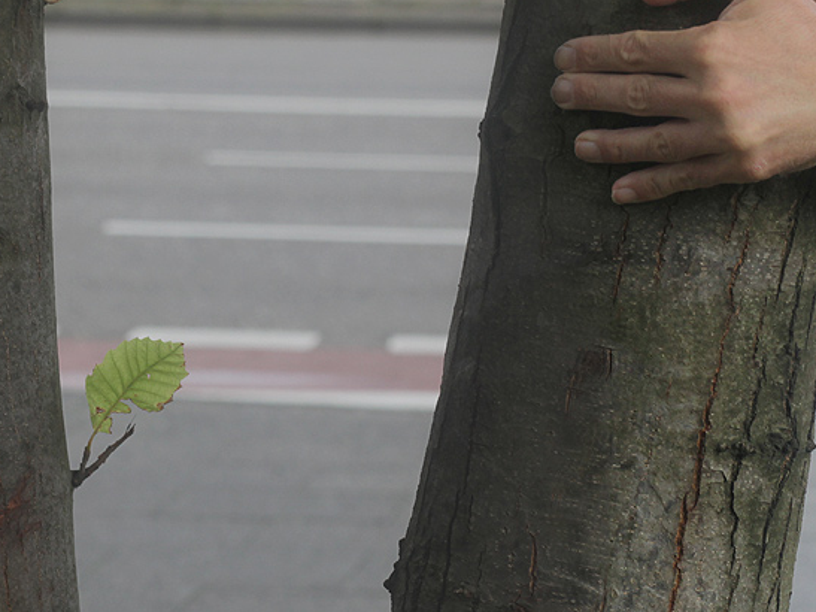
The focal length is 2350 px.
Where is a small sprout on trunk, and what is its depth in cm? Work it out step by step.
Location: (127, 385)
Opposite edges: (72, 487), (166, 341)
Apparent span = √((166 − 72)² + (487 − 341)²) = 174 px
Physical span ≈ 8.7 cm
Distance = focal length × physical span / apparent span = 2350 × 8.7 / 174 = 117.5 cm
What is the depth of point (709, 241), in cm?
104.5
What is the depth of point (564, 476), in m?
1.06
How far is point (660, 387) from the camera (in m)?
1.05
